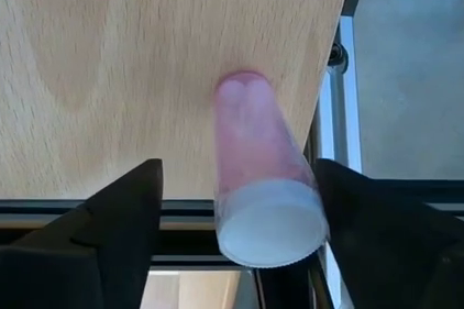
(1) Estimate the white cap's real width, not how big it looks in the image. Use m. Tell me briefly.
Solution: Approximately 0.025 m.
